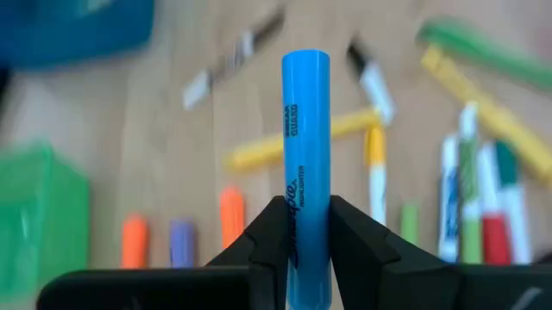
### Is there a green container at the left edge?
Yes, there is.

### nearer the camera? the spot at (x=180, y=160) or the spot @ (x=306, y=146)
the spot @ (x=306, y=146)

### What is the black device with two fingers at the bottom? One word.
Gripper

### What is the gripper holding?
The gripper is holding a blue cylindrical stick with dark printed lettering.

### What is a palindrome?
A palindrome is a word or phrase that reads the same forwards and backwards.

